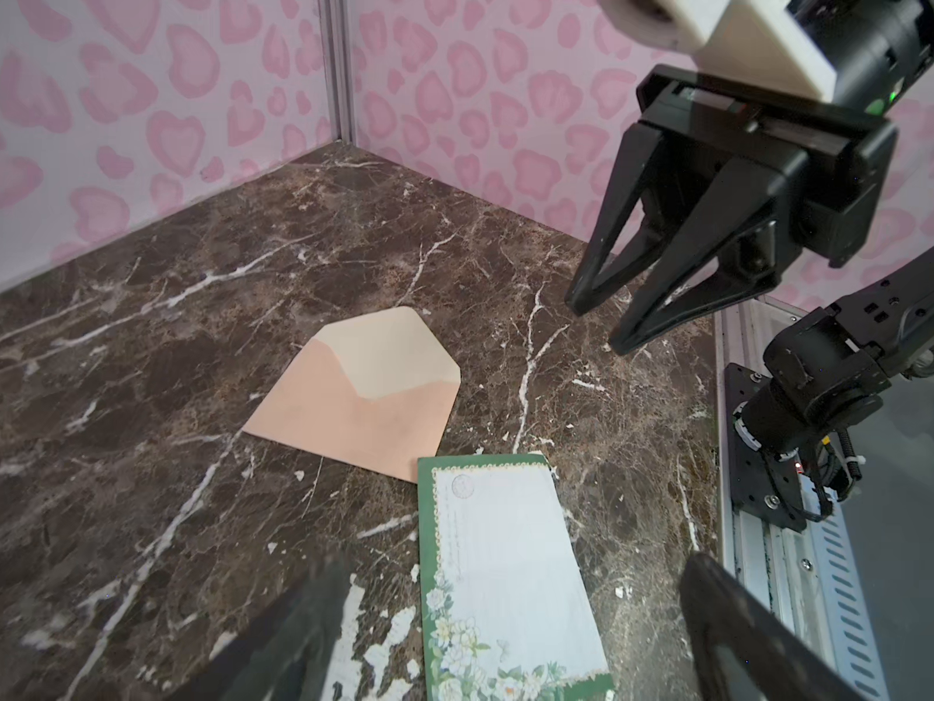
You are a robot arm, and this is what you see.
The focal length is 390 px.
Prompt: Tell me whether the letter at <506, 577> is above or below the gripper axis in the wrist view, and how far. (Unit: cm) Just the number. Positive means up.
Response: -19.4

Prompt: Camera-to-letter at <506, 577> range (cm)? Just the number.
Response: 30.2

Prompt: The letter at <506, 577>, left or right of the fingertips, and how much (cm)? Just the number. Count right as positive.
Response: -0.1

